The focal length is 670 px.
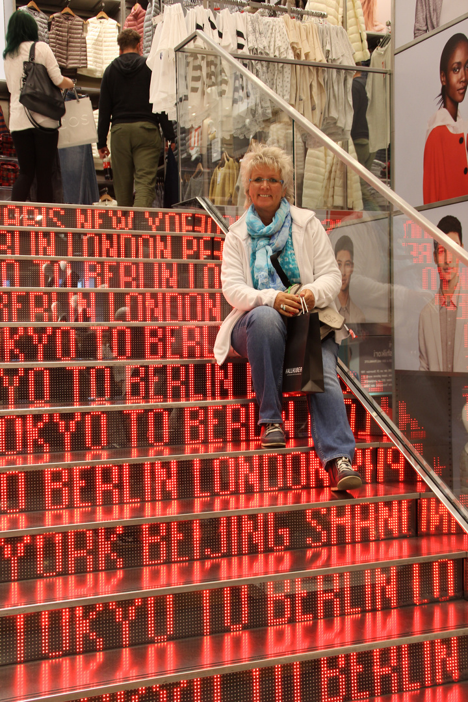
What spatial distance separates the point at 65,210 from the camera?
4.07m

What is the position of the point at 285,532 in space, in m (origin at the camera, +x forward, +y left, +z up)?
(2.49, -0.19, -0.68)

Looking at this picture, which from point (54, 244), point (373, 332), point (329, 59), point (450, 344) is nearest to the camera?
point (450, 344)

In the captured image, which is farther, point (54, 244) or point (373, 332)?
point (54, 244)

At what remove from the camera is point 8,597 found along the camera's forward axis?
81.5 inches

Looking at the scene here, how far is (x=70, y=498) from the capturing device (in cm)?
250

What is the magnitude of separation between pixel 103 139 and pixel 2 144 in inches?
75.5

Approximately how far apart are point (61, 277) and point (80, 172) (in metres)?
3.37

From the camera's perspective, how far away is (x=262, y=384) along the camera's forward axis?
109 inches

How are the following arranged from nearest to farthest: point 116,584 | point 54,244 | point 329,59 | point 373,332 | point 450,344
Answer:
1. point 116,584
2. point 450,344
3. point 373,332
4. point 54,244
5. point 329,59

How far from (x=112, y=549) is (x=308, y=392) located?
989 millimetres

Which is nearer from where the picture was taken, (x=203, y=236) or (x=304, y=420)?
(x=304, y=420)

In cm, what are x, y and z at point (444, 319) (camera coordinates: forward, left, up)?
(261, -82, 12)

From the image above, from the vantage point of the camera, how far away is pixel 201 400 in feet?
9.77

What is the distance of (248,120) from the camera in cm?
412

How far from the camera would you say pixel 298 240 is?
312cm

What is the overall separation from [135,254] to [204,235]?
17.3 inches

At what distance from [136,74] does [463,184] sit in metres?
2.60

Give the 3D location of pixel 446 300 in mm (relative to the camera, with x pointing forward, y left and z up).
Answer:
(2596, -824, 195)

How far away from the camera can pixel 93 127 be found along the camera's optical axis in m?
5.58

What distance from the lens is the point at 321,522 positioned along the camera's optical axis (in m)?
2.53

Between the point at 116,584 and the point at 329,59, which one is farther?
the point at 329,59

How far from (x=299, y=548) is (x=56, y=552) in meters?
0.89
